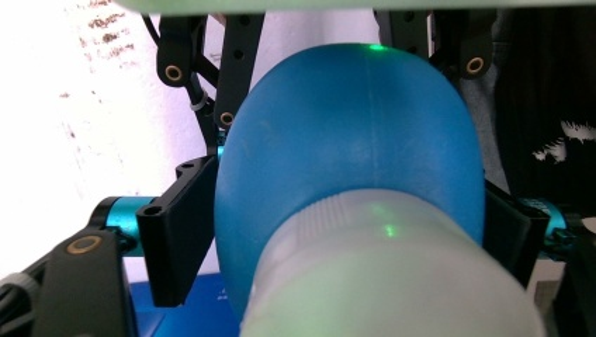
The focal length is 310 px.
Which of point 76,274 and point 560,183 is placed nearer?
point 76,274

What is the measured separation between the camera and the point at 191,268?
0.105 meters

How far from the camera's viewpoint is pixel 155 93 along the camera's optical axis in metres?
0.240

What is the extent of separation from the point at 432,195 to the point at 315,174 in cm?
3.1

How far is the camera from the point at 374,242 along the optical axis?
5.8 cm

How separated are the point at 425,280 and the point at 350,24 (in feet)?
0.706

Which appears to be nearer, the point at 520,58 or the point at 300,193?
the point at 300,193

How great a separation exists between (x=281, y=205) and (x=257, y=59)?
181 millimetres

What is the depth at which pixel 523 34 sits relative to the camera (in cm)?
30.2

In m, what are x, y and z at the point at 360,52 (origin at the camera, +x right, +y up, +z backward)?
(0.018, 0.033, -0.088)

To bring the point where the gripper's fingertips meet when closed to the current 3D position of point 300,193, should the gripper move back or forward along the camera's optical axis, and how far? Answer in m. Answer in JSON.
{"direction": "back", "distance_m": 0.035}

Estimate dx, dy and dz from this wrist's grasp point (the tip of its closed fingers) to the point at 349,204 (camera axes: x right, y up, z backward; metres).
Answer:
(0.003, -0.001, 0.041)

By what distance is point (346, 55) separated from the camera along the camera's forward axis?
0.288 ft

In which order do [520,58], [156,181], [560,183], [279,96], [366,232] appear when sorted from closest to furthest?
[366,232] → [279,96] → [156,181] → [520,58] → [560,183]

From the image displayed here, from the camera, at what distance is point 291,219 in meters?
0.077

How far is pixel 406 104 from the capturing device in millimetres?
81

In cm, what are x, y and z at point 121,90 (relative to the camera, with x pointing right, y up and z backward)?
(-13.9, 6.2, -23.9)

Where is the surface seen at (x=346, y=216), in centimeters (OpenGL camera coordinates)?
(1.1, -1.1, -6.8)

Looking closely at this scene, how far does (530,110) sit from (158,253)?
0.371m

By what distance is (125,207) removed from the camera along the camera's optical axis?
0.329 feet

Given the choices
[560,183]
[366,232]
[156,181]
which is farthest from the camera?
[560,183]

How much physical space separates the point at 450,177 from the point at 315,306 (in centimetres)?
5.3

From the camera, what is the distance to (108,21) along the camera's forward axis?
224mm

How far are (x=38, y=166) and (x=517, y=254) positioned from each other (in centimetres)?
33.3

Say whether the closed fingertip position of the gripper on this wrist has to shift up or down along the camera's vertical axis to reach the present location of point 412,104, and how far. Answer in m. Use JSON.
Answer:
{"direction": "up", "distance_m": 0.024}

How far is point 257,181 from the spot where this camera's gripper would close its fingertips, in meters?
0.037
